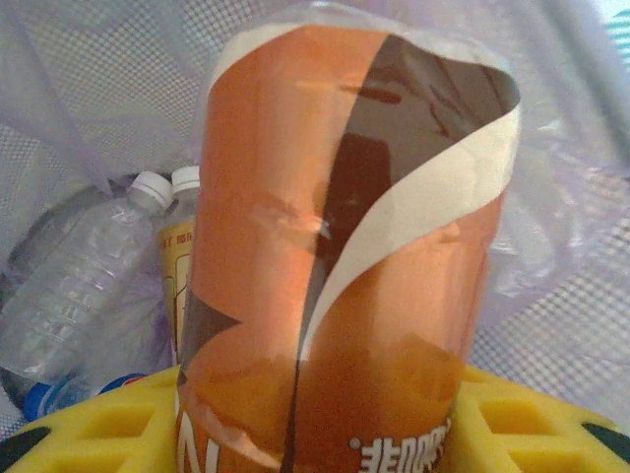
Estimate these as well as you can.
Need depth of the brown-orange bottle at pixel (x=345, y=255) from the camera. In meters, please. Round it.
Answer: About 0.05 meters.
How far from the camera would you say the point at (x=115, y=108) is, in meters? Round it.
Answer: Its depth is about 0.20 meters.
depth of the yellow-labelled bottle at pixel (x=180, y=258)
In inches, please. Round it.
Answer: That's 10 inches.
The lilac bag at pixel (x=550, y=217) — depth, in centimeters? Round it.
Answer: That's 12 centimeters.
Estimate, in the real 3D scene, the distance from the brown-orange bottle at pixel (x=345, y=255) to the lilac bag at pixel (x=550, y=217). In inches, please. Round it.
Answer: That's roughly 4 inches.
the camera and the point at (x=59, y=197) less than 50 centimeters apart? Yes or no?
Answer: Yes.
